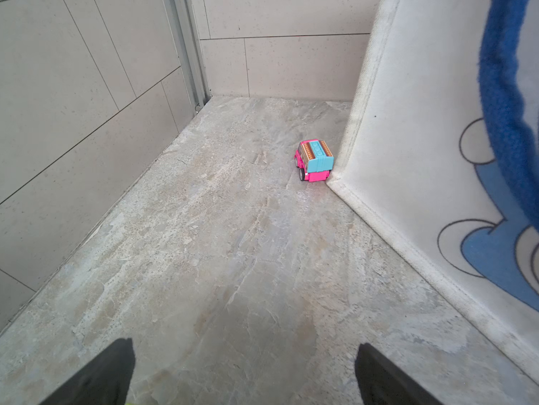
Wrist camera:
Relative to the jaws, the side-to-side position of the small pink toy car at (313, 157) is 6 centimeters right.
The gripper, to aim squarely at the small pink toy car at (313, 157), must move in the image up.
Only counting the approach direction, the small pink toy car at (313, 157) is forward of the fingertip plane by 16 centimeters.
